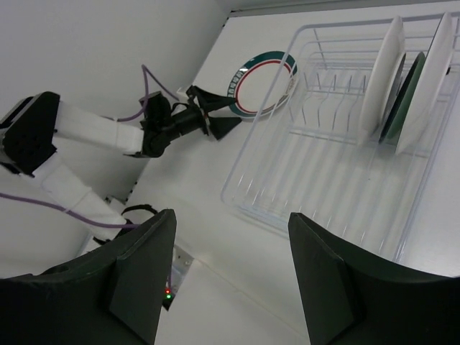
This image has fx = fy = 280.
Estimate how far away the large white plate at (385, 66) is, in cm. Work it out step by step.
Physical size ≈ 17.5 cm
Edges: (362, 143), (401, 19)
Apparent size = √((401 − 362)² + (143 − 19)²) = 130 px
Distance = focal length × physical size / apparent size = 280 × 17.5 / 130 = 37.7 cm
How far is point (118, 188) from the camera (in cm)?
94.8
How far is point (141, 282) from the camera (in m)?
0.10
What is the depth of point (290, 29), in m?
0.76
